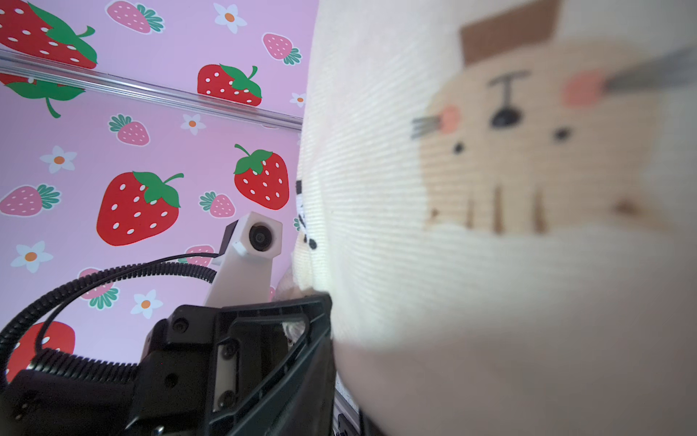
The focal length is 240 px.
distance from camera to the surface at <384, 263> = 0.063 m
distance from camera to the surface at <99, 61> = 0.589 m
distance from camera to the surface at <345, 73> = 0.073 m
